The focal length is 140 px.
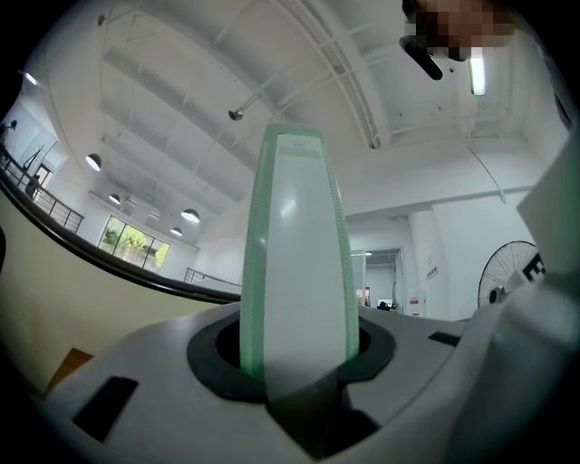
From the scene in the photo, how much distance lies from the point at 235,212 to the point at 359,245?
3735 millimetres

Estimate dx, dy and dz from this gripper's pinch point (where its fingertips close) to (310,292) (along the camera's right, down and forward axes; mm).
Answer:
(-1, -31, -62)

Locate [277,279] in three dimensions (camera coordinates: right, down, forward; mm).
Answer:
(-5, 18, 49)

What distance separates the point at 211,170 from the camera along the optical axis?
3139 millimetres

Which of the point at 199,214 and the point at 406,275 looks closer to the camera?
the point at 406,275

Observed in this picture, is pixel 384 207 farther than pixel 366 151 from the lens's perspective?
No

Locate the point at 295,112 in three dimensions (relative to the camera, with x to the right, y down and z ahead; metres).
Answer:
(0.084, -1.911, 1.783)

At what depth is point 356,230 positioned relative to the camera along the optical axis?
3524 millimetres

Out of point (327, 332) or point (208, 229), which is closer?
point (327, 332)

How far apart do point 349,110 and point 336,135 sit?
0.484 m

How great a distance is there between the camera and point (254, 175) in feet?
10.674

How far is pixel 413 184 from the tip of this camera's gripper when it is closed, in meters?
2.038

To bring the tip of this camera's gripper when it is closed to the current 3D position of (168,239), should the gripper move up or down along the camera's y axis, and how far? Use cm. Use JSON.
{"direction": "down", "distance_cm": 25.2}

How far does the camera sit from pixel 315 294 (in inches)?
1.87

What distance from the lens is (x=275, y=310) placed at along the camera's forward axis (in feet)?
0.151

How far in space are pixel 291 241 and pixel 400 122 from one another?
272.1cm

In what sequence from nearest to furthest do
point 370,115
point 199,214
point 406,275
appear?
point 370,115
point 406,275
point 199,214

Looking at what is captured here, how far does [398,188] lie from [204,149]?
12.516 feet

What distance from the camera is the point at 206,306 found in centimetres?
38.8

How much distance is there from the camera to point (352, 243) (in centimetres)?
344.7

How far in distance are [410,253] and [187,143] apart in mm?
5719

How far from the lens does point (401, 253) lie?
2709 millimetres

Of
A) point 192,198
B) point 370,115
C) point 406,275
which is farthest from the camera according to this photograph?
point 192,198

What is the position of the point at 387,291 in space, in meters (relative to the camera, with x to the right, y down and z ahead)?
(3.706, 2.281, 4.368)

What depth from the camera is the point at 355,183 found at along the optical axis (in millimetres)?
1868

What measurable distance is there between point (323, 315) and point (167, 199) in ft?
20.610

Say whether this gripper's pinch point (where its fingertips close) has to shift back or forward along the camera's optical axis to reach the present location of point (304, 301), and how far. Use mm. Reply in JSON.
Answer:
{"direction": "back", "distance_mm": 63}
